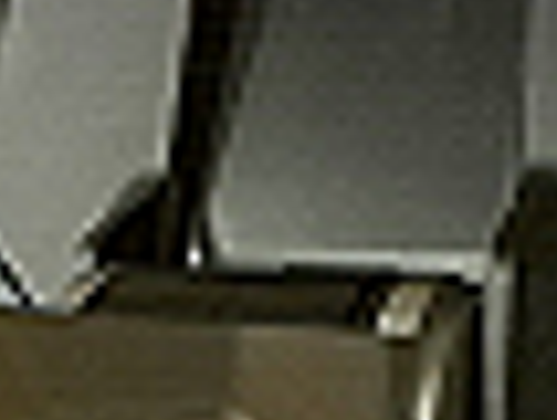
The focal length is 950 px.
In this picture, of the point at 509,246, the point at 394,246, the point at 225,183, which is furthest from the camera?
the point at 225,183

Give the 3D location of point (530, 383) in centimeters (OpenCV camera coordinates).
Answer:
(10.7, 7.4, 39.1)

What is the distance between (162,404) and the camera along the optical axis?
0.960 feet

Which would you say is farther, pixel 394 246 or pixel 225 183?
pixel 225 183

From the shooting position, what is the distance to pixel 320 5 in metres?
0.543

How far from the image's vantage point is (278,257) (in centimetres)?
49.8

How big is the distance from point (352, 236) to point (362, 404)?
0.149 m

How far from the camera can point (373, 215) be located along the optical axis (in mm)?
479

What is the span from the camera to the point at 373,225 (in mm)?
477

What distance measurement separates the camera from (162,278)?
0.414 metres

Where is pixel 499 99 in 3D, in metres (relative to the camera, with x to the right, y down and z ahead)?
(0.110, -0.056, 0.470)

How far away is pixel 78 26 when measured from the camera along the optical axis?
56.7 centimetres

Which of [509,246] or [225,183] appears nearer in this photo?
[509,246]

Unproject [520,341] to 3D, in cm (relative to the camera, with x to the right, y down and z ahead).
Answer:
(10.3, 5.6, 39.7)

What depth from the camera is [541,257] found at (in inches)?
15.92

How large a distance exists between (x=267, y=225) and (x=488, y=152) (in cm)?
12.3

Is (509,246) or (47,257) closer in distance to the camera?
(509,246)

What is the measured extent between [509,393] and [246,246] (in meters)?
0.174

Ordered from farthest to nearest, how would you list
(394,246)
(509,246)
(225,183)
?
(225,183) > (394,246) > (509,246)

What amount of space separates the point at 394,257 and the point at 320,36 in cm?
14.1

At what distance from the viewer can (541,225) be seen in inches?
16.09

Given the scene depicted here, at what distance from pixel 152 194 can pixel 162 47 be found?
82mm
